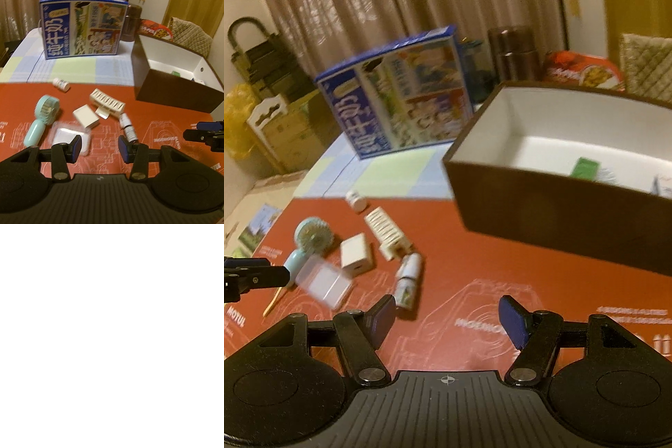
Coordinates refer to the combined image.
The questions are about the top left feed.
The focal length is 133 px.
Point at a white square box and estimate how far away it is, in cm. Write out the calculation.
Pixel: (86, 117)
Edge pixels: (78, 108), (95, 126)
Apparent size = √((95 − 78)² + (126 − 108)²) = 25 px
Physical size ≈ 5.7 cm
Distance from the camera = focal length × physical size ÷ apparent size = 133 × 5.7 ÷ 25 = 30.3 cm
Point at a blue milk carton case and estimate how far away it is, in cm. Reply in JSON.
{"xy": [84, 26], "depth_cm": 37.5}
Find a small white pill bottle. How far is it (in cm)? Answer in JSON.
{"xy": [61, 84], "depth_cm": 35.4}
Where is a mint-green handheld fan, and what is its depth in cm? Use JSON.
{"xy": [42, 115], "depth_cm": 26.2}
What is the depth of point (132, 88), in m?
0.41
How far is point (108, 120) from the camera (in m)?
0.33
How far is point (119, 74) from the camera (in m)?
0.44
